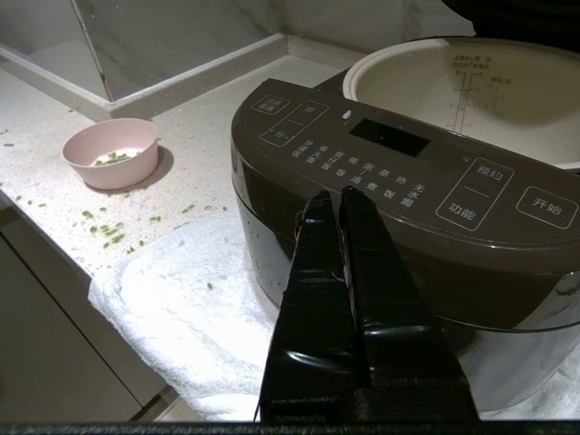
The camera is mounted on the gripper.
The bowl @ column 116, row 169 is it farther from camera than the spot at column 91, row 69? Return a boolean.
false
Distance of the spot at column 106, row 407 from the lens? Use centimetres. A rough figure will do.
About 93 centimetres from the camera.
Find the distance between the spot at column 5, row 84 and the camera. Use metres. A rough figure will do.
Roughly 0.78 metres.
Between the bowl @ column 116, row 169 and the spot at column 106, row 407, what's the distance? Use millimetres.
About 707 millimetres apart.
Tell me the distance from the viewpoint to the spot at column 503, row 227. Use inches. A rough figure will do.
The camera is 6 inches from the spot at column 503, row 227.
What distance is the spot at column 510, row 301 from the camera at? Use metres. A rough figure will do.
Looks like 0.15 metres.
